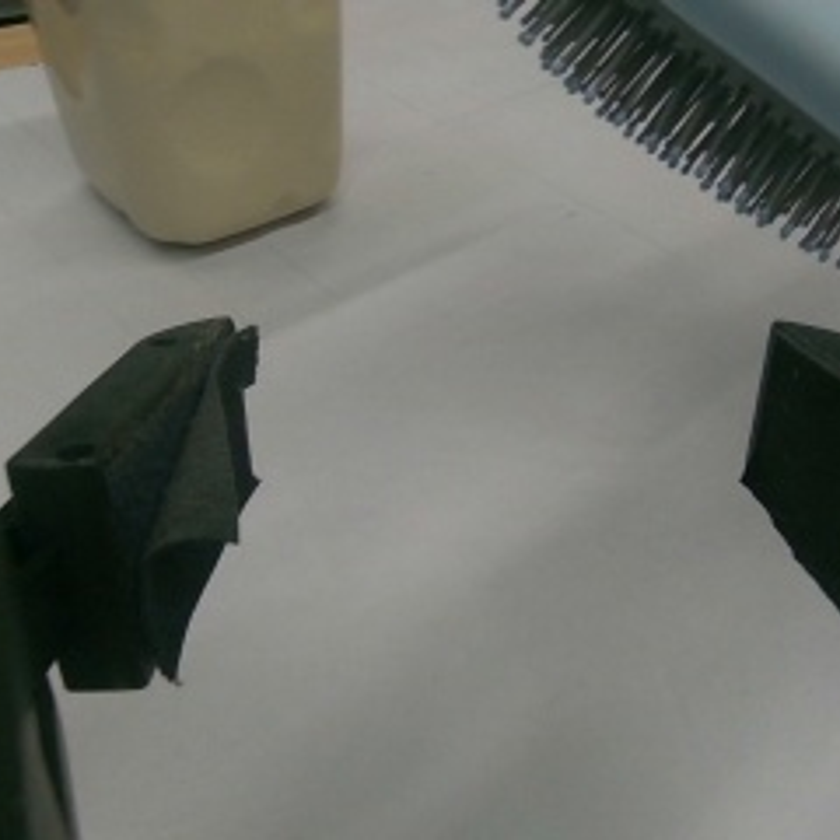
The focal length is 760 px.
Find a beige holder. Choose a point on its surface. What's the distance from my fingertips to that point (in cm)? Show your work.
Where the fingertips would meet: pixel (496, 387), depth ≈ 10.8 cm
Beige holder: pixel (197, 82), depth ≈ 22.2 cm
Ahead = object depth - fingertip depth = 22.2 - 10.8 = 11.4 cm
Right of the fingertips ≈ -8.3 cm
Down from the fingertips ≈ -9.5 cm
Total distance = sqrt(ahead^2 + right^2 + down^2) = sqrt(11.4^2 + (-8.3)^2 + (-9.5)^2) = 17.0 cm
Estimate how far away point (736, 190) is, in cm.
15.4
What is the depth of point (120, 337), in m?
0.235
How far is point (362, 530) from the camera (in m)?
0.197
